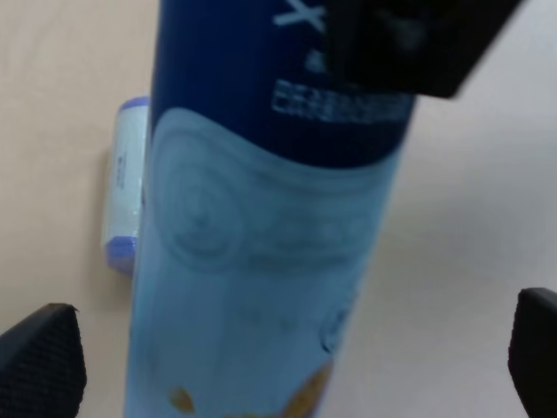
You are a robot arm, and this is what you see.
The actual distance between the spot at (x=1, y=345) and the spot at (x=507, y=331) is close to 34.5 cm.
The camera is separated from the spot at (x=35, y=304) by 38.6 cm.
The spot at (x=43, y=235) lies at roughly 40.5 cm from the camera.
The distance from the camera to the spot at (x=542, y=340) is 10.7 cm.
The spot at (x=35, y=304) and the spot at (x=50, y=37) are 23.6 cm apart.
In this image, the depth of the spot at (x=1, y=345) is roughly 9.7 cm.
The camera sees the spot at (x=507, y=331) at a depth of 36.9 cm.
In this image, the depth of the spot at (x=50, y=37) is roughly 47.5 cm.
